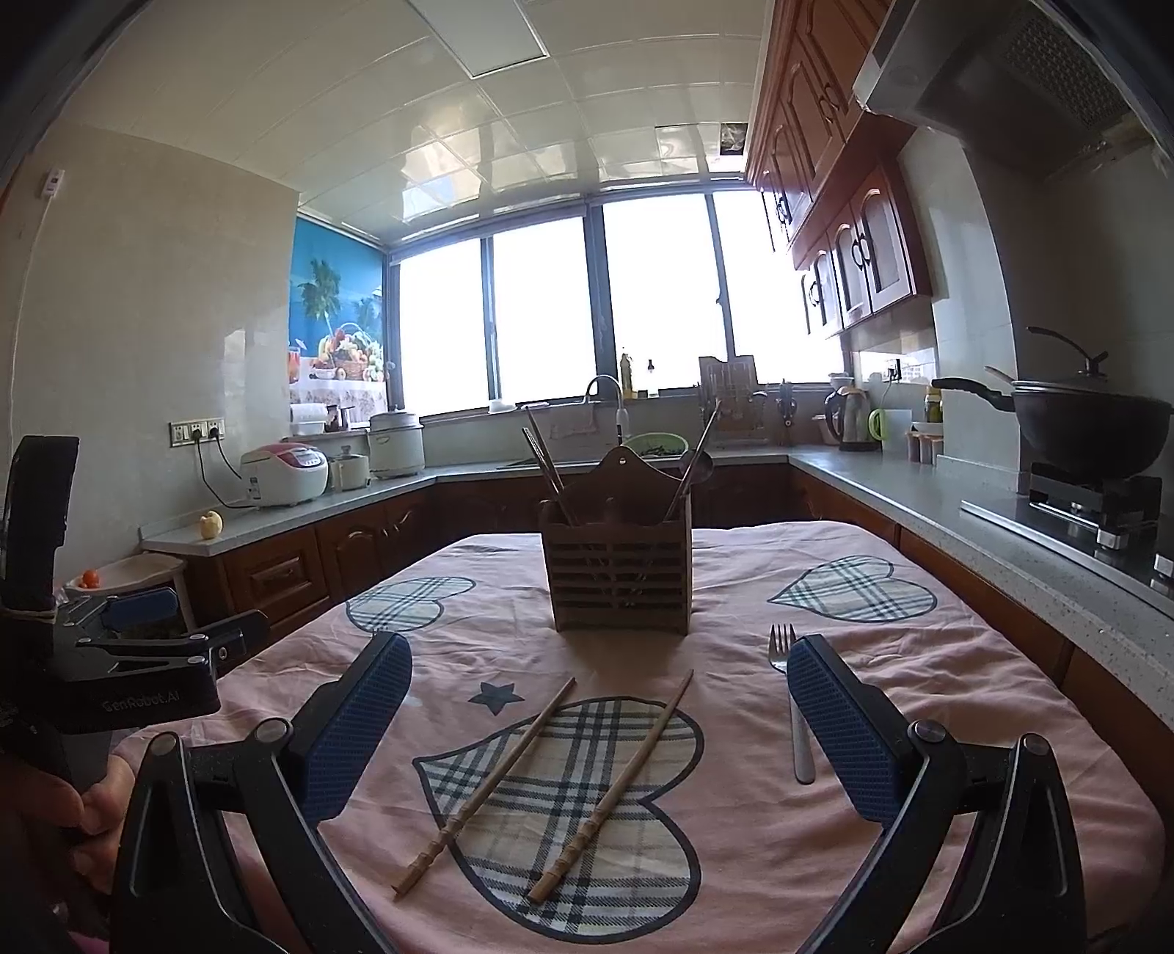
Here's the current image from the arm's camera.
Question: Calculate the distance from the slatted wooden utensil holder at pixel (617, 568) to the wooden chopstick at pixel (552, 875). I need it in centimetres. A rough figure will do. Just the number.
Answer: 30

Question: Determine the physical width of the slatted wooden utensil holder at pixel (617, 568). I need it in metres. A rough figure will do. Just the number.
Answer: 0.15

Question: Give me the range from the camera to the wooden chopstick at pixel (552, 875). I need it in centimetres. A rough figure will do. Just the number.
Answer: 16

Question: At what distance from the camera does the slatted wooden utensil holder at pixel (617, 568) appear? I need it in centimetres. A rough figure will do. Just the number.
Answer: 44

